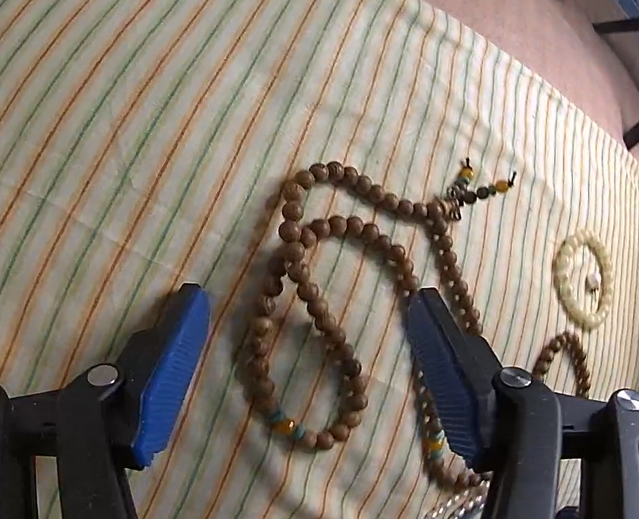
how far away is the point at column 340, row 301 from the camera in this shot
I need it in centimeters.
14.0 centimeters
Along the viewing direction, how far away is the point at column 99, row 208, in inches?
4.3 inches
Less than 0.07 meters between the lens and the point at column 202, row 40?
no
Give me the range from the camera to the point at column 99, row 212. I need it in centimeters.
10.9 centimeters
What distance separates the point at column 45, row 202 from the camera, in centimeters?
10.2 centimeters
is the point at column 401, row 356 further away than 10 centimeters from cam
yes
